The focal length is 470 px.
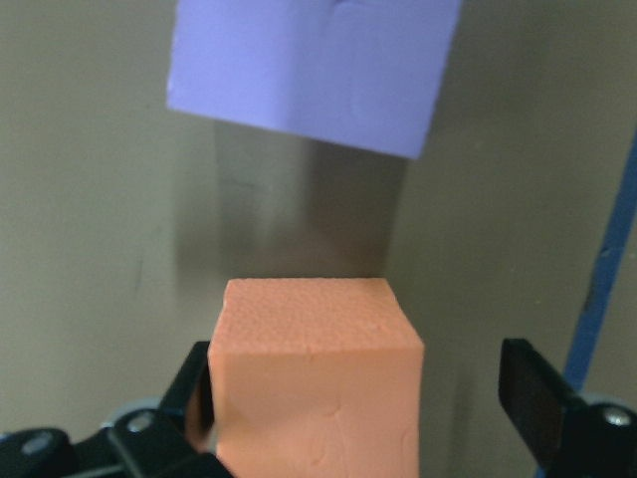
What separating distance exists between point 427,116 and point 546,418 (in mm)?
79

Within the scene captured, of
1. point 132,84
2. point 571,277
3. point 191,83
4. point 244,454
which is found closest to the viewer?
point 191,83

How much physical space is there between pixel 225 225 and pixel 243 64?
0.258 ft

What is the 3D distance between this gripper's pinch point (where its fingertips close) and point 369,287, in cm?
2.2

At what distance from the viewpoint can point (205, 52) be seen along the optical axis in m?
0.101

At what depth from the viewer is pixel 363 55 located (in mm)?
101

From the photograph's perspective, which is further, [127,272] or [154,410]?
[127,272]

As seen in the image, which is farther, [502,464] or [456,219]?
[502,464]

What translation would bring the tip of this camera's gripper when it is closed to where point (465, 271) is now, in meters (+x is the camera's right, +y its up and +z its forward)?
(0.042, 0.026, 0.019)

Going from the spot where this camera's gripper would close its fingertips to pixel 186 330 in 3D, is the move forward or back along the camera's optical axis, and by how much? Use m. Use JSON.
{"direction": "forward", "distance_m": 0.019}

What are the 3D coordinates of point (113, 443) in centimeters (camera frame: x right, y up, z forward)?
(-4.3, -4.1, 9.3)

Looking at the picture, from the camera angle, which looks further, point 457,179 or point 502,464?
point 502,464

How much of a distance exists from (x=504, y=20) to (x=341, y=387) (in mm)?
131

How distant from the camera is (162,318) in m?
0.177

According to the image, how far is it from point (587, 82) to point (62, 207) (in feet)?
0.628

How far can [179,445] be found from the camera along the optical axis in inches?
3.57

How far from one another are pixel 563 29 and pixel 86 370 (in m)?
0.215

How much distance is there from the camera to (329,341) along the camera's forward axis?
0.408 feet

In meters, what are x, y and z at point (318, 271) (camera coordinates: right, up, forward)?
(-0.003, -0.013, 0.175)

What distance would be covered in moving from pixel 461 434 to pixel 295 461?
0.098 metres

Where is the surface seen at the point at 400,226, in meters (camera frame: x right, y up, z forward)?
(0.027, 0.004, 0.173)

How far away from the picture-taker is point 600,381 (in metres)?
0.192

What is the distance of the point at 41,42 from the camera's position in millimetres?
153

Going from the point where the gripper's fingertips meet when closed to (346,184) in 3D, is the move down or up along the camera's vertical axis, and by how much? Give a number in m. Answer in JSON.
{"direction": "up", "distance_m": 0.058}

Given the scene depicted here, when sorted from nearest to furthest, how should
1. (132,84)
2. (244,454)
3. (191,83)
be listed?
(191,83), (244,454), (132,84)

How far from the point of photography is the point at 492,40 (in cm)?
15.9

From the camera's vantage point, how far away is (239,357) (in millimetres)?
119
